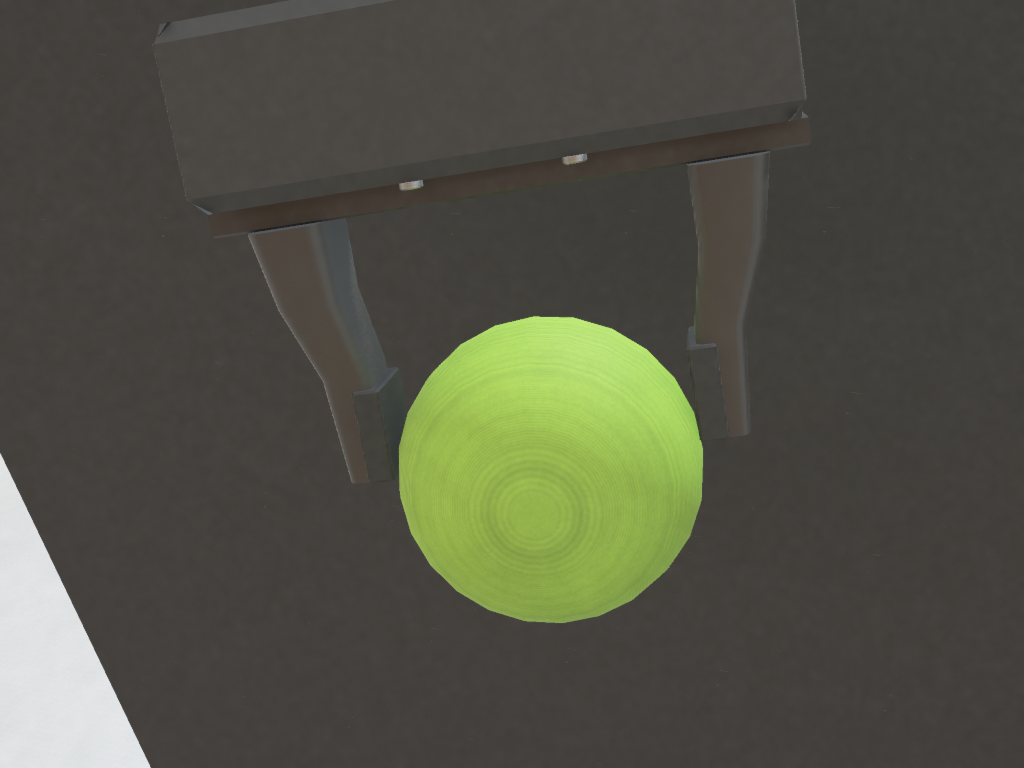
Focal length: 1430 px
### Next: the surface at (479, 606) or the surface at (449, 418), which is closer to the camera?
The surface at (449, 418).

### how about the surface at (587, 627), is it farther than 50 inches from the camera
No.

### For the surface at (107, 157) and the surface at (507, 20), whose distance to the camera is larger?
The surface at (107, 157).

